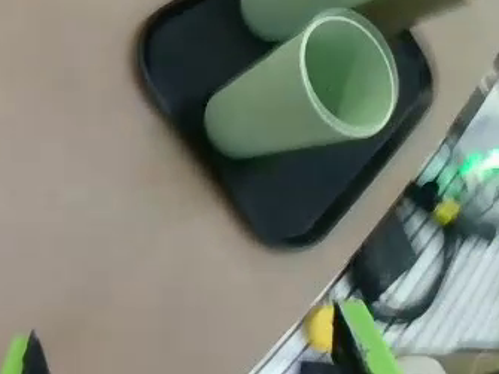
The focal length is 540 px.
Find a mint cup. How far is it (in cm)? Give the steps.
Pixel: (344, 54)
Opposite edges: (270, 53), (335, 140)
Size in the image = √((335 - 270)² + (140 - 53)²) = 109 px
Physical size ≈ 7.8 cm
Distance from the camera = focal length · physical size / size in the image = 540 · 7.8 / 109 = 38.6 cm
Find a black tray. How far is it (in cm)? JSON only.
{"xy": [291, 197], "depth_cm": 49.8}
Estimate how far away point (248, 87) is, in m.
0.405
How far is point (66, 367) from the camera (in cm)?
38.3
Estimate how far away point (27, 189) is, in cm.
39.3
